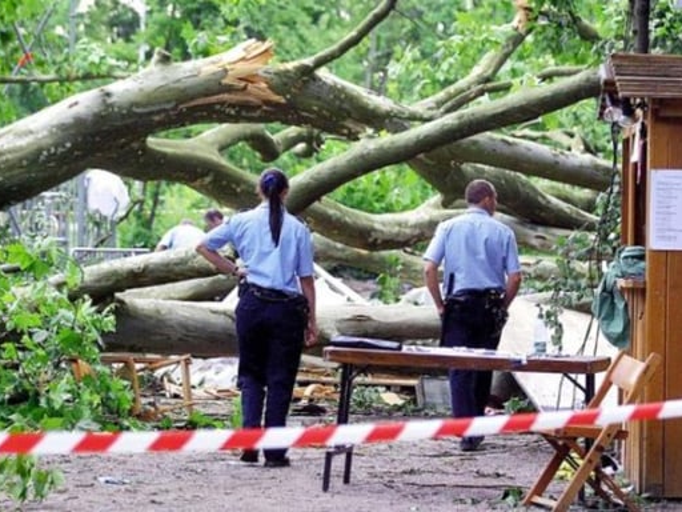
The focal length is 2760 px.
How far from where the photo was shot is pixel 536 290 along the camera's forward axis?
1013 inches

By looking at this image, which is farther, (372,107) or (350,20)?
(350,20)

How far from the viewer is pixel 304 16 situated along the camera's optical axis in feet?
202

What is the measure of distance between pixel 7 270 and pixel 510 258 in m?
3.77

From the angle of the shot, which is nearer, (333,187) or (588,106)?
(333,187)

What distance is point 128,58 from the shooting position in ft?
182

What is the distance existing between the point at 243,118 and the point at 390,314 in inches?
189

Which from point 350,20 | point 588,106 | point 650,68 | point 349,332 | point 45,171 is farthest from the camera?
point 350,20

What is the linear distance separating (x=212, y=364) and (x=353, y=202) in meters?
16.5

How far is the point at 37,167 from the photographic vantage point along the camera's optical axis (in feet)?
67.5

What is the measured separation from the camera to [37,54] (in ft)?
105

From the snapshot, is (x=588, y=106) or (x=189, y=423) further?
(x=588, y=106)

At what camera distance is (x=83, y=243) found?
45339 mm

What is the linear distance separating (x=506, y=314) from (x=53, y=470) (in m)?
6.64

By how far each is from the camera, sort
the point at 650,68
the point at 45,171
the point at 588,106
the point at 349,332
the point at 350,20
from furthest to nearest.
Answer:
the point at 350,20 > the point at 588,106 > the point at 349,332 > the point at 45,171 > the point at 650,68

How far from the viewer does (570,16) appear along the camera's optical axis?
2480 centimetres

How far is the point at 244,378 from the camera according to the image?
724 inches

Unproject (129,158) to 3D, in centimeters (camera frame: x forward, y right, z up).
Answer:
(2327, -178, 83)

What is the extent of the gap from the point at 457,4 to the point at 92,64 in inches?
1065

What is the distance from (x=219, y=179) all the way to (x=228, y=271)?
21.2 ft

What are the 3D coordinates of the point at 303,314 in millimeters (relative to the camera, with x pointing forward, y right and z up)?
(18181, -250, -382)

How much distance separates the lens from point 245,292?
717 inches

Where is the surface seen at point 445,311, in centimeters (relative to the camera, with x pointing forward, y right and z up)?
(2038, 77, -41)
